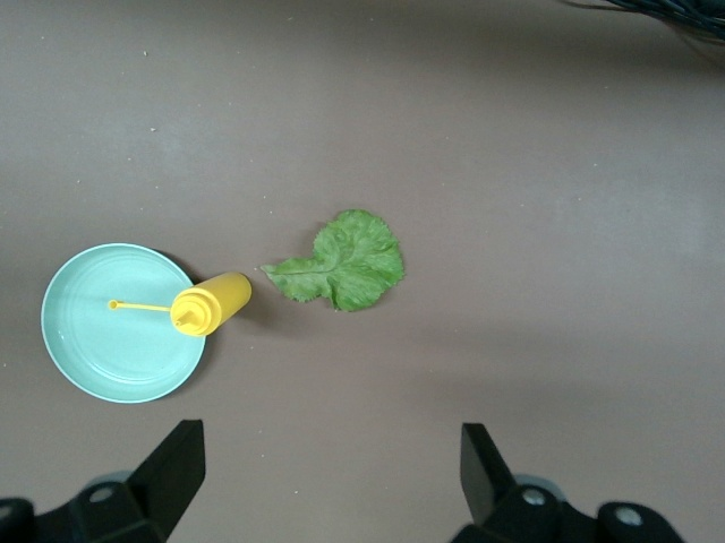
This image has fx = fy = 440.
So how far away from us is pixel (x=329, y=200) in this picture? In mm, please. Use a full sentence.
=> From the lens, pixel (x=329, y=200) is about 546 mm away.
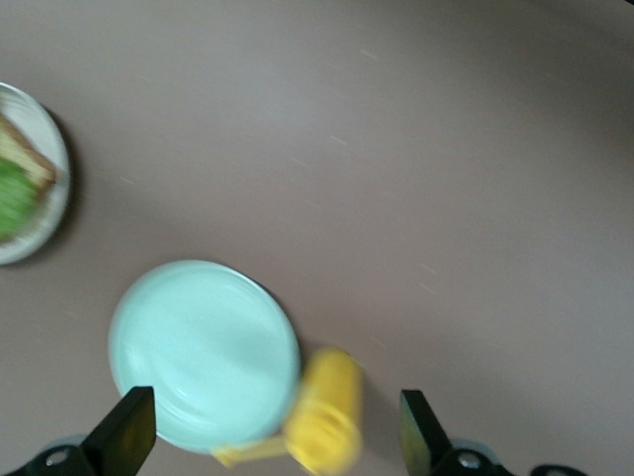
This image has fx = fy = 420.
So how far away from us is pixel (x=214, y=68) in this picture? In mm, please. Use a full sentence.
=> From the lens, pixel (x=214, y=68) is about 439 mm away.
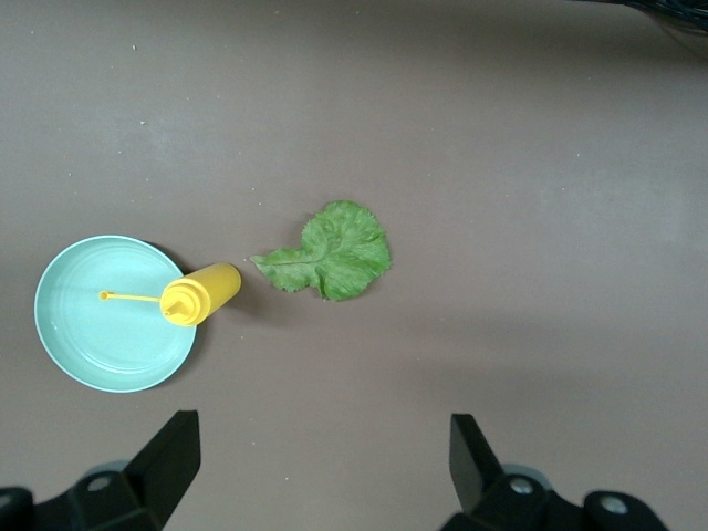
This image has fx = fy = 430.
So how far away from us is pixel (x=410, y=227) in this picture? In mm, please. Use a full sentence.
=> From the lens, pixel (x=410, y=227) is about 548 mm away.
